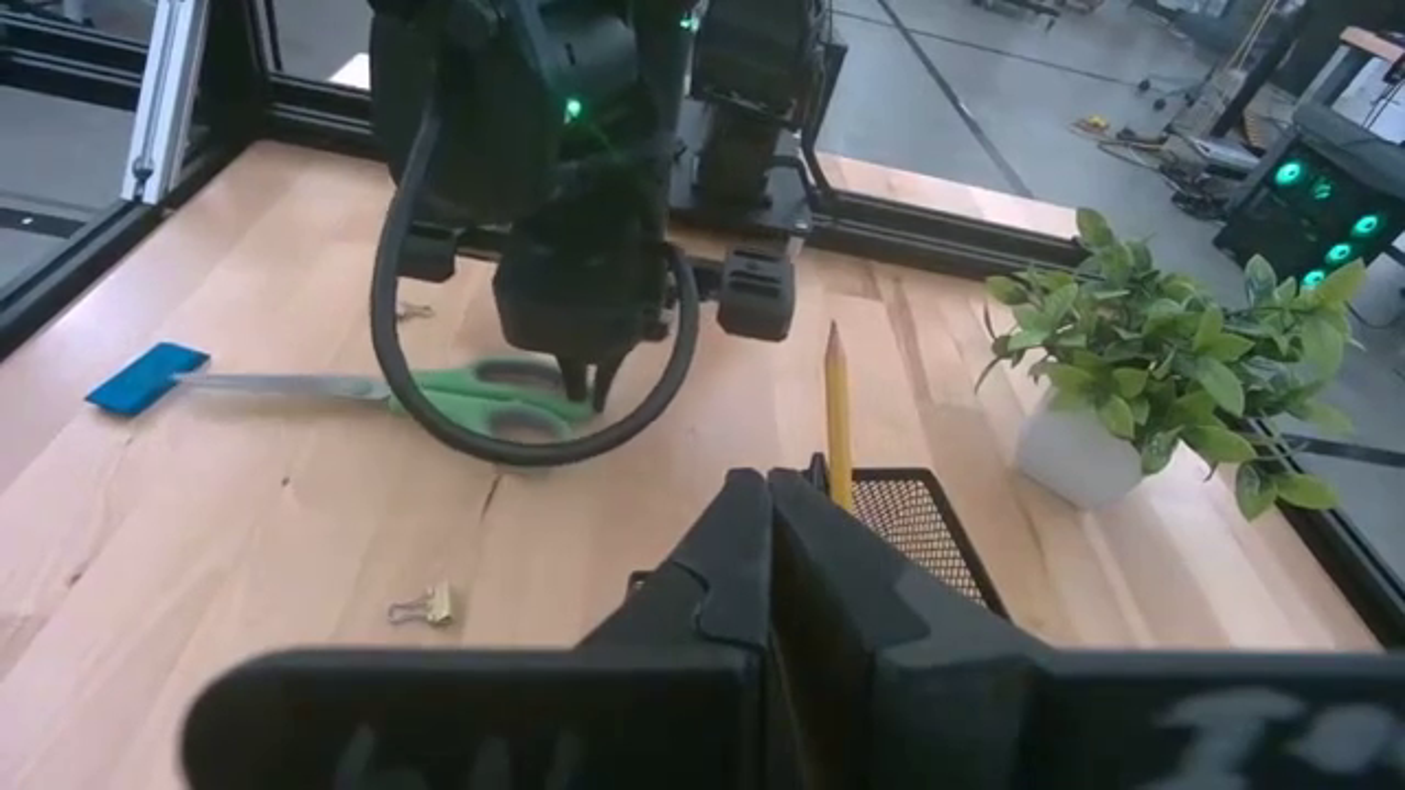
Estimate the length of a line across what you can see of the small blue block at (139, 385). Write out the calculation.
True size ≈ 4.4 cm
Endpoints: (106, 409), (188, 350)
Apparent size = √((188 − 106)² + (409 − 350)²) = 101 px
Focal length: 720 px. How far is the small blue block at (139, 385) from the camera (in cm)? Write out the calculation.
Distance from the camera = focal length × true size / apparent size = 720 × 4.4 / 101 = 31.4 cm
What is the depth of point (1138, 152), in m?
3.709
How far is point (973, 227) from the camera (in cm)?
60.6
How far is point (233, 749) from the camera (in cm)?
3.5
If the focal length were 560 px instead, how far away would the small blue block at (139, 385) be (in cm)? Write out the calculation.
Distance from the camera = focal length × true size / apparent size = 560 × 4.4 / 101 = 24.4 cm
